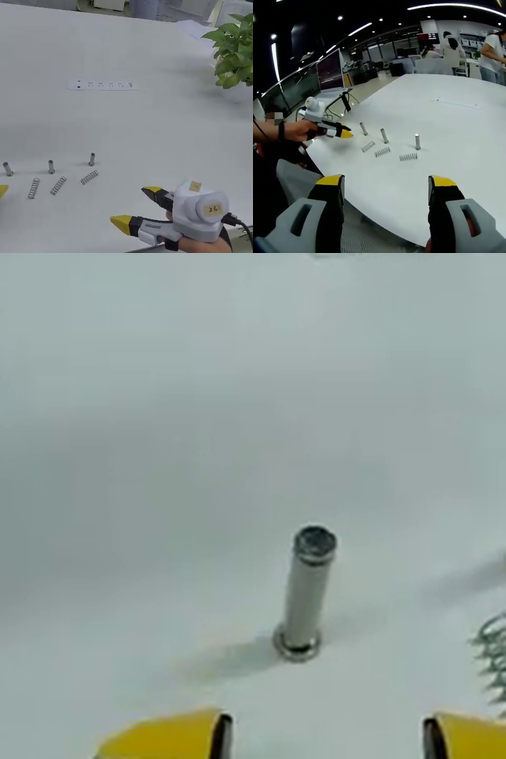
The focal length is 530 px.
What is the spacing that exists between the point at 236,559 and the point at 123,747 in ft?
0.399

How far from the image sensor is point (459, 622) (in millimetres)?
190

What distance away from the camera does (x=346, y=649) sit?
0.184 m

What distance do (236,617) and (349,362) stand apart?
0.188 meters

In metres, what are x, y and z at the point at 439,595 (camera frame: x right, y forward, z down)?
(0.073, 0.199, 0.036)

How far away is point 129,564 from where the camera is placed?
20.8 cm

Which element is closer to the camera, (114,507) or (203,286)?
(114,507)

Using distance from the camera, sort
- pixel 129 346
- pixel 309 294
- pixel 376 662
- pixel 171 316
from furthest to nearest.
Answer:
1. pixel 309 294
2. pixel 171 316
3. pixel 129 346
4. pixel 376 662

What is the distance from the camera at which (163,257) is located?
429 mm

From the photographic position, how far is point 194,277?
398 mm

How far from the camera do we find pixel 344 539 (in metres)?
0.219

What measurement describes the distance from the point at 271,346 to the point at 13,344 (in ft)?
0.580

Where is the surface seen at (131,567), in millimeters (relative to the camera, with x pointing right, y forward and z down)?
(-49, 207, 24)

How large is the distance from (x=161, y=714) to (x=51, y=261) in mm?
421

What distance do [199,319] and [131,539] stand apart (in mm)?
190

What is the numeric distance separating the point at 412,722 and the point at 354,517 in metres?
0.095

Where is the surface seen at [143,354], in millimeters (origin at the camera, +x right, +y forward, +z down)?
(-69, 314, -92)

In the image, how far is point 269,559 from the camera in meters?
0.211

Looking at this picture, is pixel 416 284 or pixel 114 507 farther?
pixel 416 284

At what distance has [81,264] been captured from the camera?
0.419m

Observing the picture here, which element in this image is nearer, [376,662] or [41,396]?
[376,662]

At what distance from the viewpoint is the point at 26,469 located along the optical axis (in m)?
0.243

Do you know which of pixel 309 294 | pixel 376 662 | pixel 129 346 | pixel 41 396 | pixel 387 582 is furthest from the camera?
pixel 309 294
